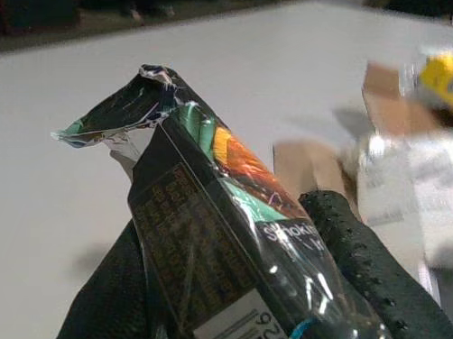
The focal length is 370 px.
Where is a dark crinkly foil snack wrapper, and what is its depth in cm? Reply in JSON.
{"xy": [257, 308], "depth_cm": 5.6}
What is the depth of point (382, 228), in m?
0.232
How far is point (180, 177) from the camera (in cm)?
6.5
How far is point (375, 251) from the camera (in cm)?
6.7
